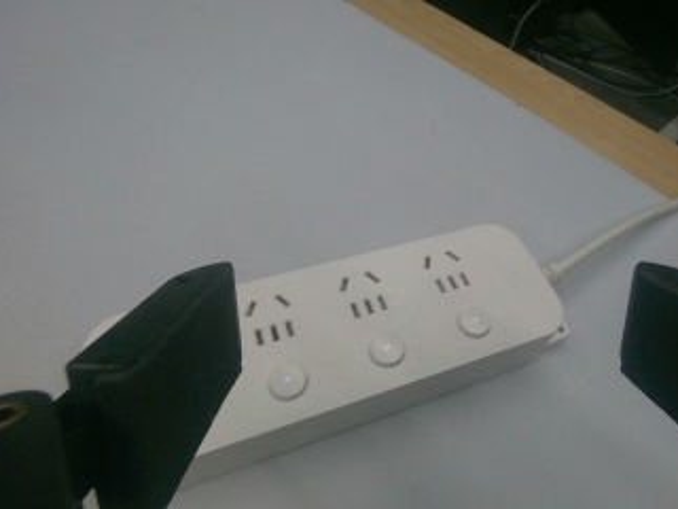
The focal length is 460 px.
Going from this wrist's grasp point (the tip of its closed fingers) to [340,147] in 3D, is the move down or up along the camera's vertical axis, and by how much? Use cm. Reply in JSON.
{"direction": "up", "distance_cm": 7.8}

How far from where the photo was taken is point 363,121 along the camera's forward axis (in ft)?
1.072

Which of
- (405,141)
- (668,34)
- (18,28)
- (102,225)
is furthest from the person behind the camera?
(668,34)

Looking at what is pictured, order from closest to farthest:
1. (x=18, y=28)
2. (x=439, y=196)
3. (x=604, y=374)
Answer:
(x=604, y=374)
(x=439, y=196)
(x=18, y=28)

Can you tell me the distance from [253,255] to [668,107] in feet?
6.130

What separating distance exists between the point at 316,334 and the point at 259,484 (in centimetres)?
6.4

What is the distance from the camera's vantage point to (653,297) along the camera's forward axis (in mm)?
82

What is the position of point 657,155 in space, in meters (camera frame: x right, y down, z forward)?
(0.253, -0.078, 0.342)

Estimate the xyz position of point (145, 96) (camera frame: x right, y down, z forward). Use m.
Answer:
(-0.134, -0.110, 0.333)

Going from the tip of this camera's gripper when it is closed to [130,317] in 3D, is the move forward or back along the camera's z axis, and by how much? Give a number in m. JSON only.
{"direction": "back", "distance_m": 0.035}

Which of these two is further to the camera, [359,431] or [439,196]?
[439,196]

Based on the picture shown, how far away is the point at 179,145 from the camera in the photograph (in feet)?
0.999

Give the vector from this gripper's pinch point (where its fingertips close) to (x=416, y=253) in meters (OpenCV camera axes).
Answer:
(0.019, -0.007, 0.110)

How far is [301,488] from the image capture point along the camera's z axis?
0.618 ft

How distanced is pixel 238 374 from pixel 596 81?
76.13 inches

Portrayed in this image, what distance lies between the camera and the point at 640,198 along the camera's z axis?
0.293 metres

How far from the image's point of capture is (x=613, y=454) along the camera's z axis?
0.649 feet

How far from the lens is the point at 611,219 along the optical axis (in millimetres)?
281

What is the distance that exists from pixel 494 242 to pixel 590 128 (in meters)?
0.205

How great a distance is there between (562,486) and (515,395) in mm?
42

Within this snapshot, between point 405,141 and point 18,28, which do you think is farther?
point 18,28

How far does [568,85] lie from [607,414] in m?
0.304

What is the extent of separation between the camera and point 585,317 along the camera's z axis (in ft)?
0.784

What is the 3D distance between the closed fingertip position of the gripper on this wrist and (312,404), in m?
0.087

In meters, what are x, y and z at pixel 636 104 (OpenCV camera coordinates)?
(1.068, -0.537, 1.556)

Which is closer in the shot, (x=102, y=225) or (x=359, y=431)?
(x=359, y=431)

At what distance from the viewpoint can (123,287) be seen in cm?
24.1
